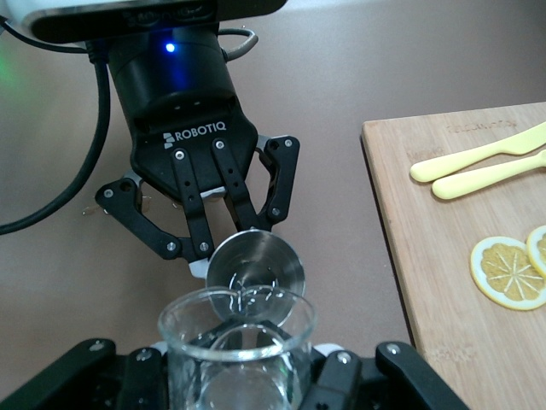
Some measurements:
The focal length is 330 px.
The depth of the spot at pixel (377, 289) is 10.9 inches.
The camera is separated from the spot at pixel (155, 131) by 7.4 inches.
The estimated distance from the spot at pixel (449, 193) to the spot at pixel (377, 289) is 4.2 inches.
